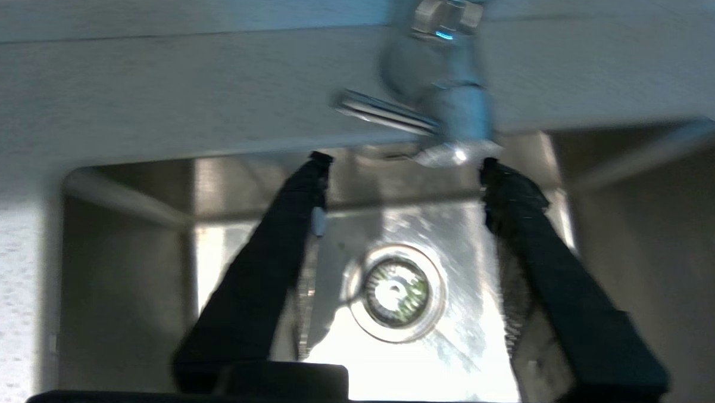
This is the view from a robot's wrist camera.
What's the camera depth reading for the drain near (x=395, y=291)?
Roughly 18.0 inches

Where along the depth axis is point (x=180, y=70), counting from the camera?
Roughly 10.5 inches

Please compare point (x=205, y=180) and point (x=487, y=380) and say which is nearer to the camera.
Point (x=205, y=180)

